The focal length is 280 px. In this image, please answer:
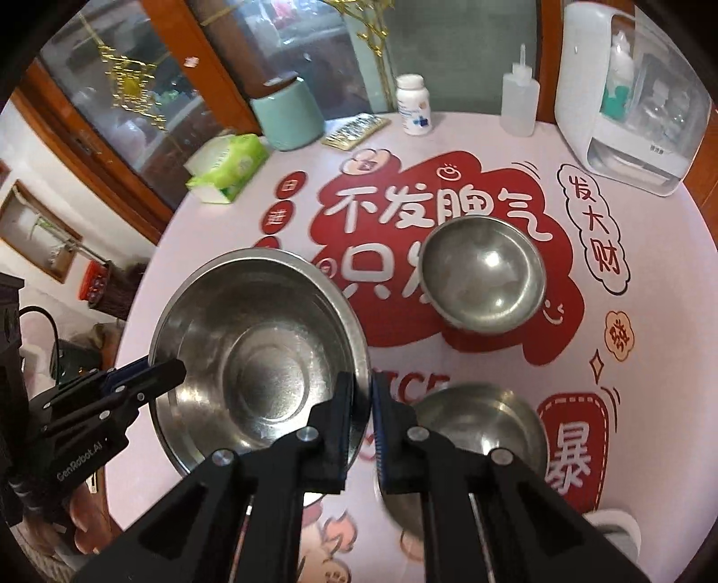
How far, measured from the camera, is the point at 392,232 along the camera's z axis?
0.311m

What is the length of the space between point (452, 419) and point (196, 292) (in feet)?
0.629

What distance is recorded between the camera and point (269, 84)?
0.335 meters

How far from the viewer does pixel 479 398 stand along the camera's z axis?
0.536ft

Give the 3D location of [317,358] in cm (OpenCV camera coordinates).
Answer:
(-2.7, 3.1, 16.6)

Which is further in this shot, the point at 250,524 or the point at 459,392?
the point at 459,392

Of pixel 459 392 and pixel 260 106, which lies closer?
pixel 459 392

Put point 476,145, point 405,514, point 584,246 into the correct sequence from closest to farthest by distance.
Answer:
point 405,514, point 584,246, point 476,145

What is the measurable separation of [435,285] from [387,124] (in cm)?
36.3

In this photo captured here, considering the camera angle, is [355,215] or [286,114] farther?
[286,114]

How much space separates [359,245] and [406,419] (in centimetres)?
25.4

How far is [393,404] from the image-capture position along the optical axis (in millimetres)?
96

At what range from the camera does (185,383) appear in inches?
6.23

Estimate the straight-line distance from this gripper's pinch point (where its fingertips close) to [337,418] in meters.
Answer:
0.041

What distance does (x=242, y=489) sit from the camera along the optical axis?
0.062m

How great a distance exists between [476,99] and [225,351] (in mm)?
591

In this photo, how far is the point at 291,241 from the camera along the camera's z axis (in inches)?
13.54

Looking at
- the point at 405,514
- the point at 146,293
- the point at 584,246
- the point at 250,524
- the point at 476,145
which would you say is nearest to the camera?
the point at 250,524

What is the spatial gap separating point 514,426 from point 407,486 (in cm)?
13.4

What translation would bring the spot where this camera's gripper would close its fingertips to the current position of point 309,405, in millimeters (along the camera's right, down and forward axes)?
(-33, 24, 34)

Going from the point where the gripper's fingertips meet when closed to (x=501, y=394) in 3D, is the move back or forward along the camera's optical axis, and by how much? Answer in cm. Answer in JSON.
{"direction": "forward", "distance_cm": 2.9}

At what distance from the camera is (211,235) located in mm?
401

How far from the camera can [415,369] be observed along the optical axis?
9.67 inches

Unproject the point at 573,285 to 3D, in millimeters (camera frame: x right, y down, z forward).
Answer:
(232, -25, 232)

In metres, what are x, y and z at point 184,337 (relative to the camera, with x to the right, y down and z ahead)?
(-0.123, 0.020, 0.163)

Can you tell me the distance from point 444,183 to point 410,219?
0.260 ft

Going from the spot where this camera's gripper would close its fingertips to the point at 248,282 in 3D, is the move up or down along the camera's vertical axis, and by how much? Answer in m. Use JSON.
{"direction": "up", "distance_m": 0.053}
